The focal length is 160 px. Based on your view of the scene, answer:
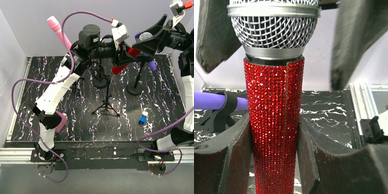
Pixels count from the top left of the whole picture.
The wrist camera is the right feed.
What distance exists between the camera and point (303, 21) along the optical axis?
3.10 inches

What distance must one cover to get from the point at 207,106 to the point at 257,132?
246mm

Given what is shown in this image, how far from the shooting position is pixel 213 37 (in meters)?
0.092

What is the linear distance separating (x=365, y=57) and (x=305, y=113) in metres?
0.331

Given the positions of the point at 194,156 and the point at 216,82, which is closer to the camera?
the point at 194,156

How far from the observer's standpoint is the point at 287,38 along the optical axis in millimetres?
80

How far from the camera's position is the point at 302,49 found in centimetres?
9.2

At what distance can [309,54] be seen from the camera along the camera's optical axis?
0.648 m

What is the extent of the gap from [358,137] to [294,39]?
62.5 cm

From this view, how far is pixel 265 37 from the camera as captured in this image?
0.078m

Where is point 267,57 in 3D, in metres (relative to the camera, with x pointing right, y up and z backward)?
(-0.013, 0.021, -0.085)

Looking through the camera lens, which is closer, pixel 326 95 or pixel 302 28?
pixel 302 28

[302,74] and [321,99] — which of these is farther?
[321,99]

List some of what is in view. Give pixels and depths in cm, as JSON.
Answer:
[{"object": "red glitter microphone", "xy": [273, 97], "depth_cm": 9.3}]

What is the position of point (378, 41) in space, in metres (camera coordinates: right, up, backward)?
(0.316, 0.200, -0.600)

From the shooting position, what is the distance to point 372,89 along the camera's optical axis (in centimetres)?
76.1

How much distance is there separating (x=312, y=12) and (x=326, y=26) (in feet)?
1.722

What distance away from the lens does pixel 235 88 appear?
83.4 cm
